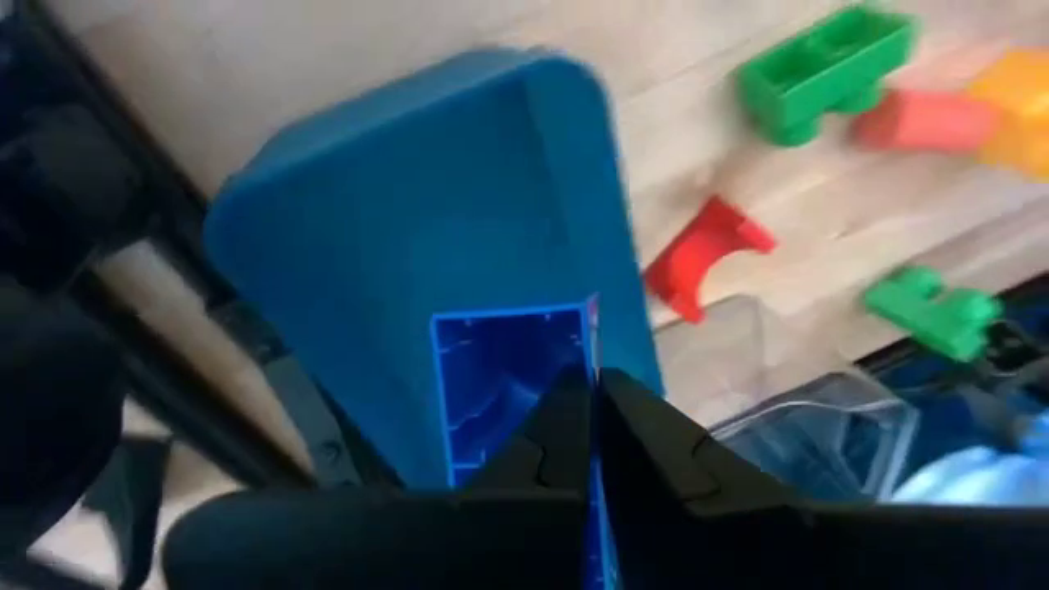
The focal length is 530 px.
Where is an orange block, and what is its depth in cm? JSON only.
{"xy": [1010, 87], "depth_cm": 27.2}
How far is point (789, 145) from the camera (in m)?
0.247
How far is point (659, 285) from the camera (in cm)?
29.1
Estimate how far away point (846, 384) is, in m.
0.411
